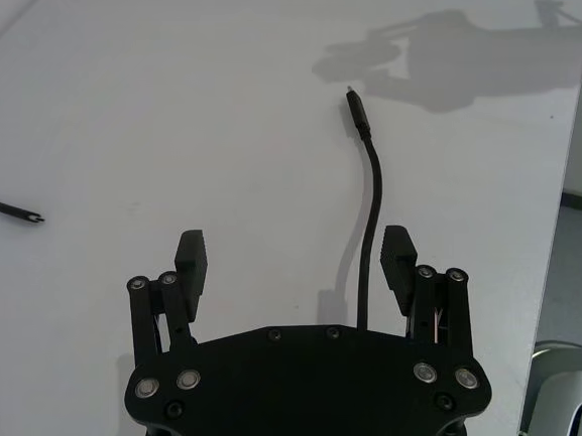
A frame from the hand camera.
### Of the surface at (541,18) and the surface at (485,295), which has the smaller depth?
the surface at (485,295)

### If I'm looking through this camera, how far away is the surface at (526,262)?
about 21.9 cm

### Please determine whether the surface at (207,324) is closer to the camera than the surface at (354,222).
yes

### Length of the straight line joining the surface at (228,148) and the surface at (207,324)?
about 11.8 cm

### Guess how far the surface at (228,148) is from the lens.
about 26.1 cm

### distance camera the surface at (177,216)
about 23.1 cm

